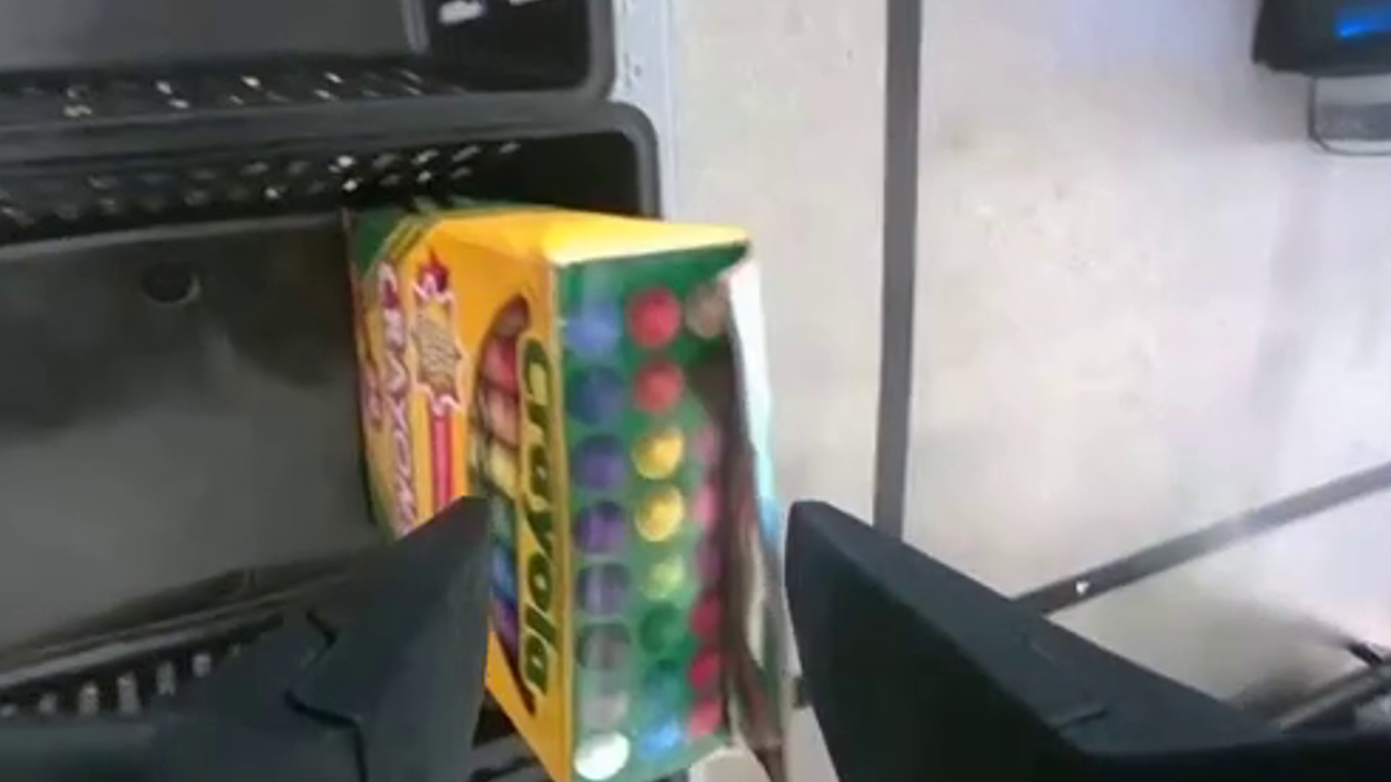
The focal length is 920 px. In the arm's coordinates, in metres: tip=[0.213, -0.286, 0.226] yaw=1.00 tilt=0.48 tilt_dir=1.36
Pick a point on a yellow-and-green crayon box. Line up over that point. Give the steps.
Yellow-and-green crayon box: pixel (582, 454)
Spot straight below the gripper: (643, 524)
Offset right in the image ≈ -0.007 m
Offset up in the image ≈ 0.010 m
Image right, in the arm's axes = (cos(yaw), sin(yaw)) = (cos(1.00), sin(1.00)) = (0.540, 0.841)
Image up, in the arm's axes = (-sin(yaw), cos(yaw)) = (-0.841, 0.540)
Move = offset right · image right + offset up · image up = -0.007 · (0.540, 0.841) + 0.010 · (-0.841, 0.540) = (-0.012, 0.000) m
Goal = tip + move = (0.213, -0.286) + (-0.012, 0.000) = (0.201, -0.286) m
Distance to move = √((-0.012)² + 0.000²) = 0.012 m
Lined up already (within 0.02 m)? 0.012 < 0.02, so yes
